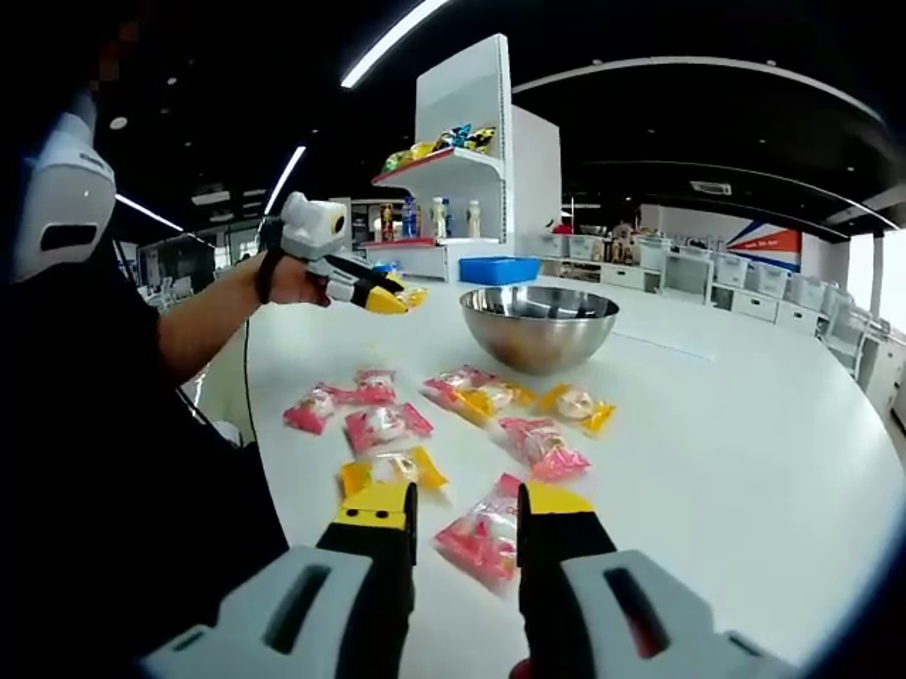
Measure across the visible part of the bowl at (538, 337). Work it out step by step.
True size ≈ 15.7 cm
Opposite edges: (468, 324), (608, 336)
Size in pixels = sqrt((608 - 468)^2 + (336 - 324)^2) = 141 px
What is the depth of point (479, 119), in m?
1.165
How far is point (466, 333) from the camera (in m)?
0.528
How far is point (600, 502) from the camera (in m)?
0.170
